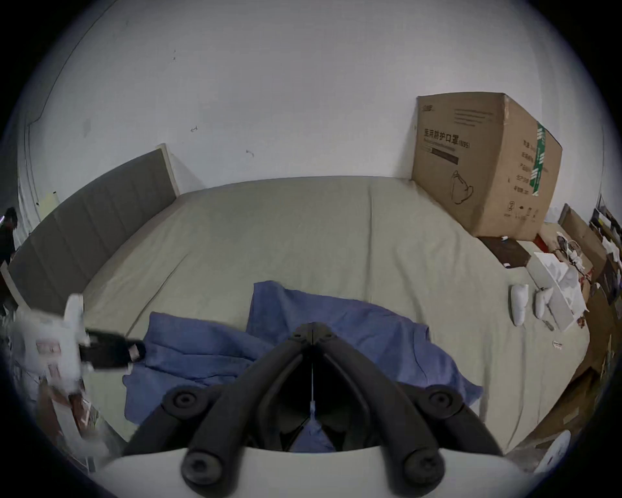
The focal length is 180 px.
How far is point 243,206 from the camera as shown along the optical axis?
0.696m

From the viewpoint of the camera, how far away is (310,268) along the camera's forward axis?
0.398 meters

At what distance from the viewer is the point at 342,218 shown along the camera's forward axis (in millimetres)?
567

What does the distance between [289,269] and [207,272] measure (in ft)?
0.669

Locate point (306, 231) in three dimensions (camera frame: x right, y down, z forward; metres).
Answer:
(-0.012, -0.049, 0.516)

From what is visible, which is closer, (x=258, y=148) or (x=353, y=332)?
(x=353, y=332)

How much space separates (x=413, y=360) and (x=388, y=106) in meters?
1.055

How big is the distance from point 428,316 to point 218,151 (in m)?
1.179

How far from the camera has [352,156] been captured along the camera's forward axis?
2.938 feet

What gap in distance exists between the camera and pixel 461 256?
395 millimetres

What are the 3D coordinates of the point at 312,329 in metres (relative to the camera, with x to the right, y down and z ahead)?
(0.001, 0.045, 0.098)

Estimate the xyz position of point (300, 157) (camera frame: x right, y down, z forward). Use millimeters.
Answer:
(-54, -493, 913)

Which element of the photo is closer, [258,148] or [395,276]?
[395,276]

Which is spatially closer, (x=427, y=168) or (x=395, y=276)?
(x=395, y=276)

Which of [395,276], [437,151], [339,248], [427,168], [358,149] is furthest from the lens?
[358,149]

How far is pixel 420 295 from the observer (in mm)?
319

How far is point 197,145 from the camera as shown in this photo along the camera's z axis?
84.6cm

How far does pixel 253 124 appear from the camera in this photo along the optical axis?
799 mm

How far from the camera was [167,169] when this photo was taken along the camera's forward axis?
2.860 ft

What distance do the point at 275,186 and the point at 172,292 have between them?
2.176 feet

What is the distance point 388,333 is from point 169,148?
55.37 inches

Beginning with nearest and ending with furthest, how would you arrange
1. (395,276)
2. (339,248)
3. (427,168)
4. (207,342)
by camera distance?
1. (207,342)
2. (395,276)
3. (339,248)
4. (427,168)

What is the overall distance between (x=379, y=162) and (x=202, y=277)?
0.987 m
